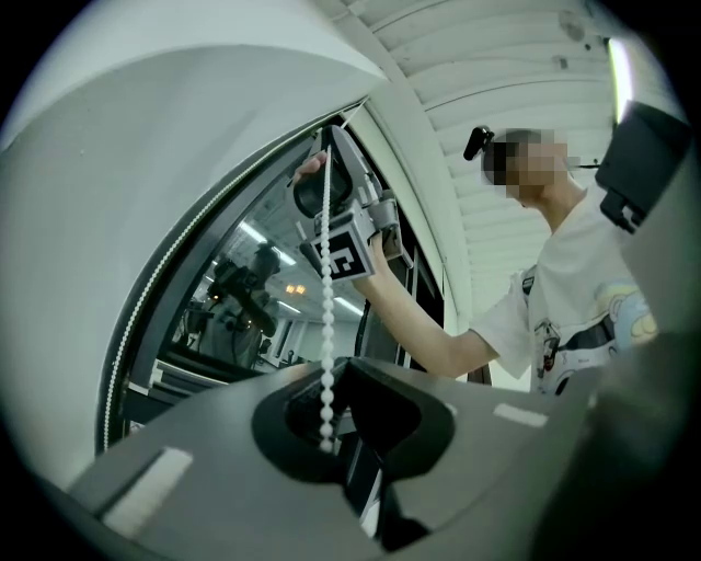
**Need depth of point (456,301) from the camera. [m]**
Point (456,301) sits about 2.372 m away.

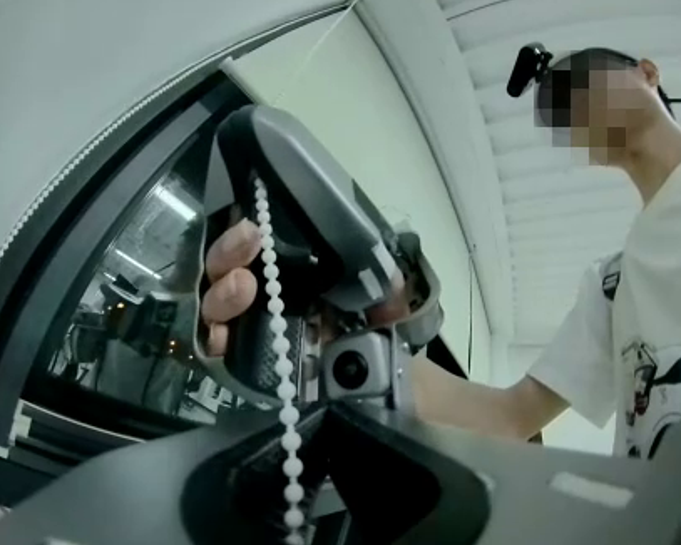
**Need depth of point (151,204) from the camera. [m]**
Point (151,204) sits about 0.186 m away.

